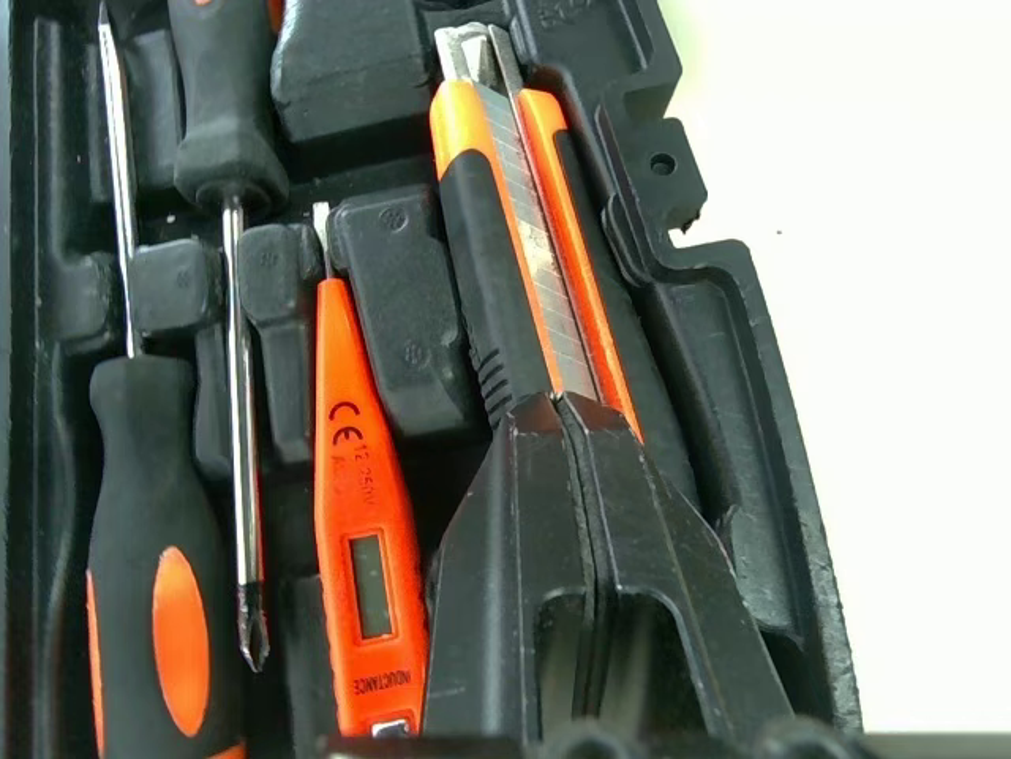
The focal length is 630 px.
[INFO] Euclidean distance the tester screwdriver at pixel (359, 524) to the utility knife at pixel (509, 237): 5.8 cm
